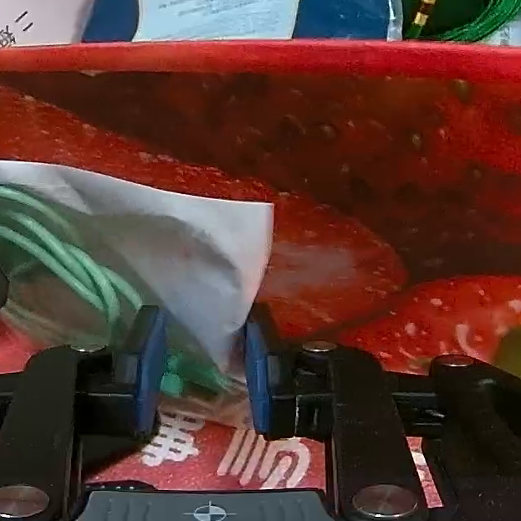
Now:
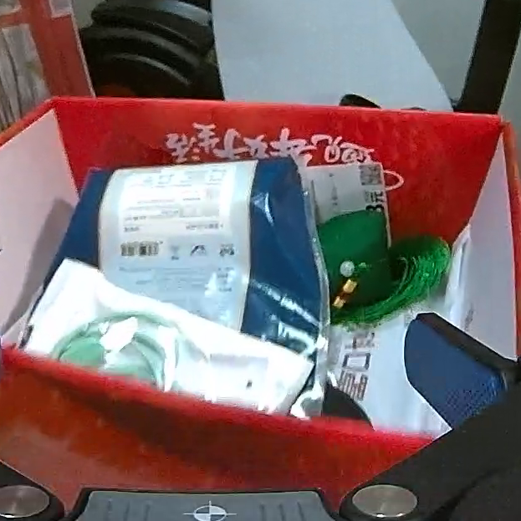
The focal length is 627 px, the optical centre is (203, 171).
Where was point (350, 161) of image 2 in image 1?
out of view
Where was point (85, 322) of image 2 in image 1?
hidden
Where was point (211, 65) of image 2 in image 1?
out of view
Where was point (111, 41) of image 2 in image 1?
out of view
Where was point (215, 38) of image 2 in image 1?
out of view
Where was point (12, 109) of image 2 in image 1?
out of view
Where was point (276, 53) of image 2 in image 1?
out of view
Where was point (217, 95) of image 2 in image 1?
out of view
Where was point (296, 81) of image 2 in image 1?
out of view
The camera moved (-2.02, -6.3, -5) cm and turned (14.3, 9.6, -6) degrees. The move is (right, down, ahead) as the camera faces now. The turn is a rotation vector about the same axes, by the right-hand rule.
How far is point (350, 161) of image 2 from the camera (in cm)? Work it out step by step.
Match in image 1: out of view, so can't triangulate
Depth by eye ≈ 36.7 cm
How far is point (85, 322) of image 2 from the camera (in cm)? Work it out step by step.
Match in image 1: hidden, so can't triangulate
Depth by eye ≈ 32.8 cm
